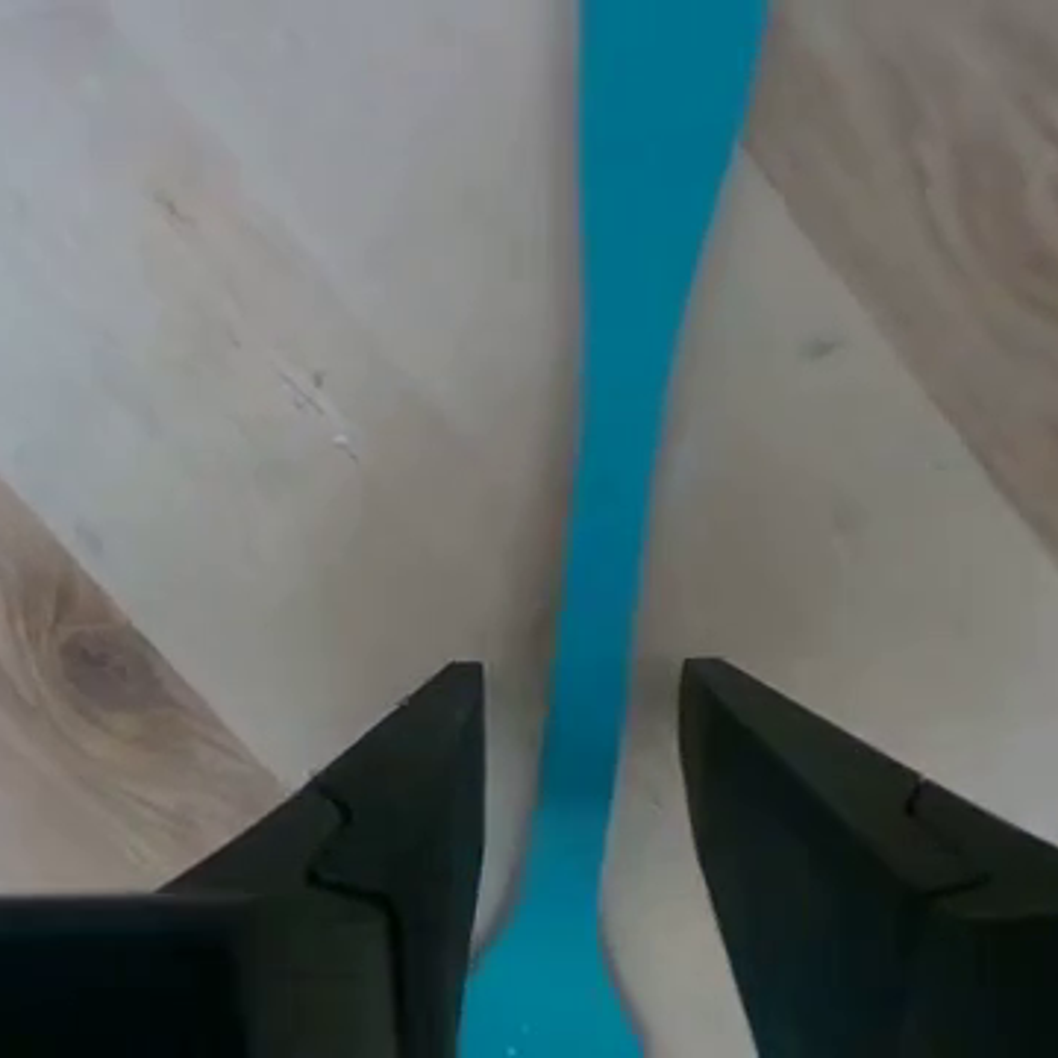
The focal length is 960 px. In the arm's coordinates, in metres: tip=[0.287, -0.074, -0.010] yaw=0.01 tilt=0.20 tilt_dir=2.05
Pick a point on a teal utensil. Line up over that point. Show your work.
Teal utensil: pixel (650, 351)
Spot straight below the gripper: (596, 696)
Error right in the image ≈ 0.005 m
Error up in the image ≈ 0.039 m
Image right, in the arm's axes = (cos(yaw), sin(yaw)) = (cos(0.01), sin(0.01)) = (1.000, 0.010)
Image up, in the arm's axes = (-sin(yaw), cos(yaw)) = (-0.010, 1.000)
Move = error right × image right + error up × image up = 0.005 × (1.000, 0.010) + 0.039 × (-0.010, 1.000) = (0.005, 0.039) m
Goal = tip + move = (0.287, -0.074) + (0.005, 0.039) = (0.292, -0.035) m
Distance to move = √(0.005² + 0.039²) = 0.039 m
Lined up before moving (within 0.02 m)? 0.039 ≥ 0.02, so no
